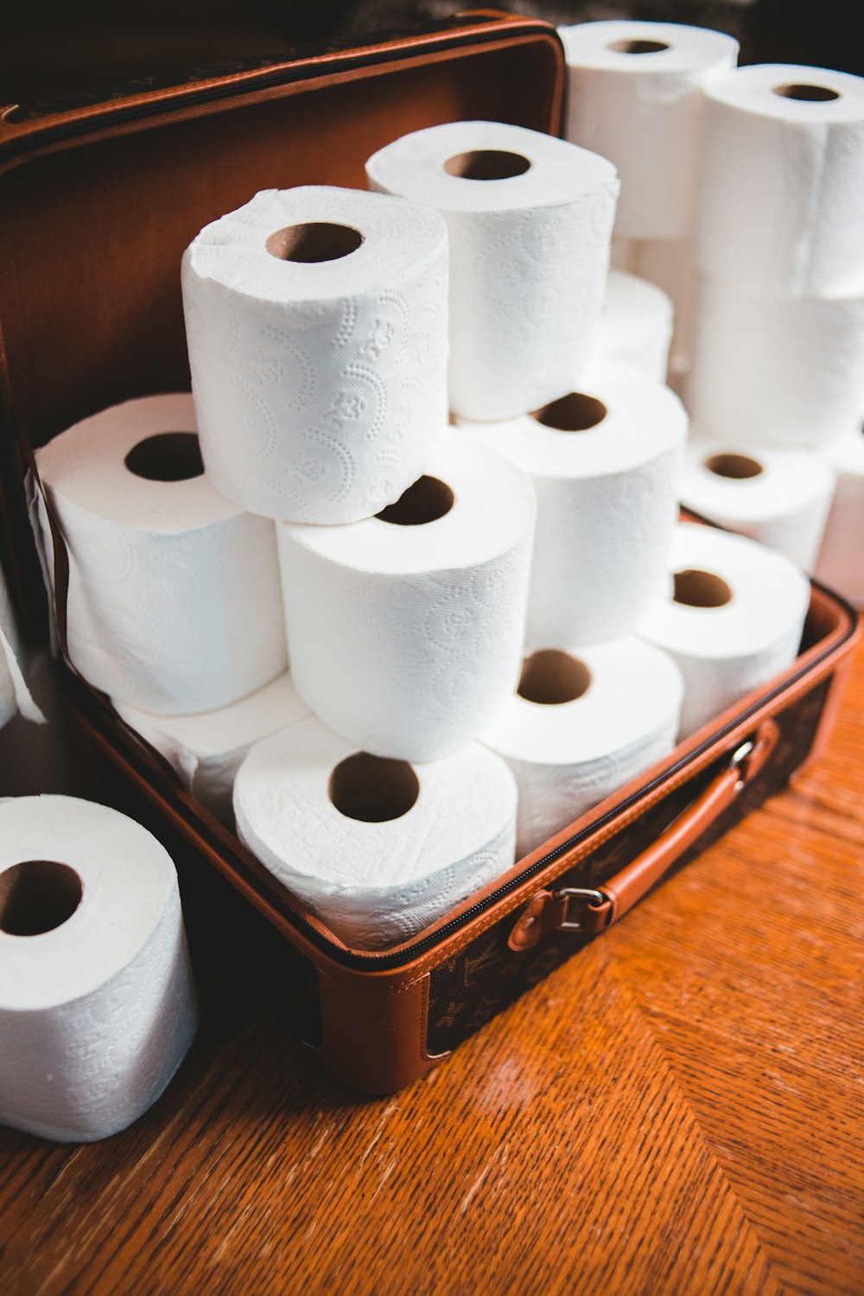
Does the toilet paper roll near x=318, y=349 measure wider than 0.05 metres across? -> yep
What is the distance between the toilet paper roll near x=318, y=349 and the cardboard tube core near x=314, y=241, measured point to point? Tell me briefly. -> Close to 0.080 metres.
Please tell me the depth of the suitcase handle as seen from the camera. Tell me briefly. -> Estimated at 0.806 metres.
